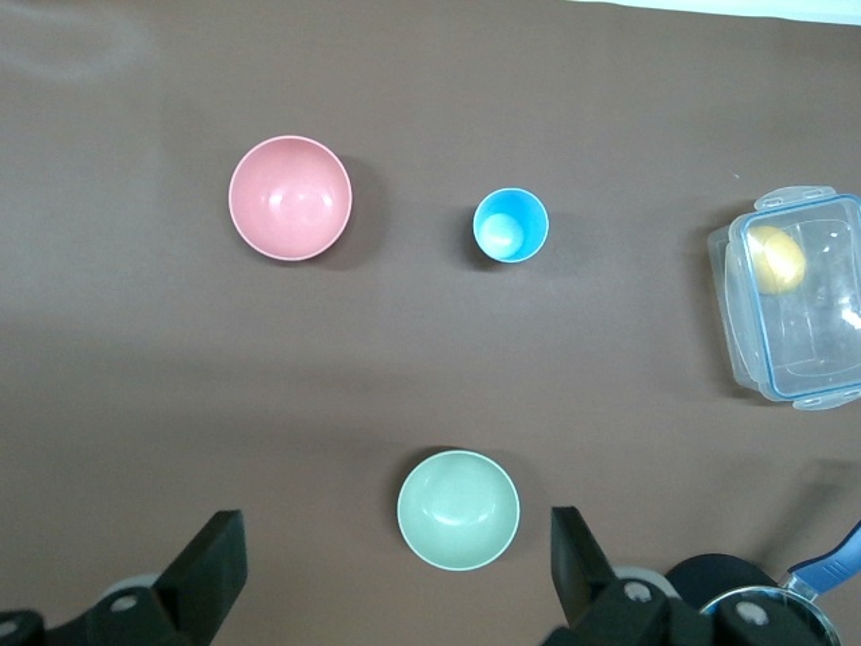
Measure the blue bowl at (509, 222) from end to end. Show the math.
Real size ≈ 8.1 cm
Endpoints: (511, 187), (511, 261)
Size in pixels = 261 − 187 = 74 px
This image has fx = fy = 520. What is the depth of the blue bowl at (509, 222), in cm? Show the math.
Depth = focal length × real size / size in pixels = 520 × 8.1 / 74 = 56.9 cm
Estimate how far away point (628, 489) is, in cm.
61.4
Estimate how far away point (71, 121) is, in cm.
60.9
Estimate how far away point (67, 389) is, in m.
0.62
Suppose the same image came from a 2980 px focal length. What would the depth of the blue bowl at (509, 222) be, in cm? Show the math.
Depth = focal length × real size / size in pixels = 2980 × 8.1 / 74 = 326.2 cm
